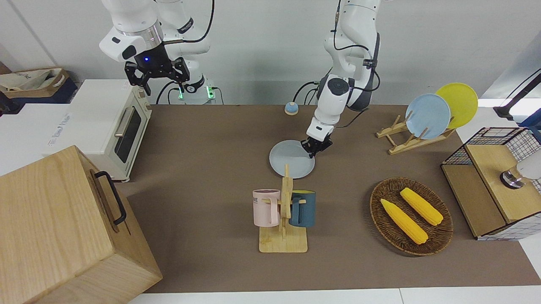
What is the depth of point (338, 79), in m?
0.816
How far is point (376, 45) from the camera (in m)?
0.835
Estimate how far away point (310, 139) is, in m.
0.976
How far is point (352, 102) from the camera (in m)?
0.885
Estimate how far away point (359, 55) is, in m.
1.184
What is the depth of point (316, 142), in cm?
98.7
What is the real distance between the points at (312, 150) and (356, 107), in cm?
23.8
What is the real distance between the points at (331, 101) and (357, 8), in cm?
29.5
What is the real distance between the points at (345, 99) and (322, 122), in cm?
11.1
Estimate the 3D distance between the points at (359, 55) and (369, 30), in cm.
37.9
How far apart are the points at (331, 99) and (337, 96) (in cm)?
1.9
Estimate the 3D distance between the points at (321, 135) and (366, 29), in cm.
35.8
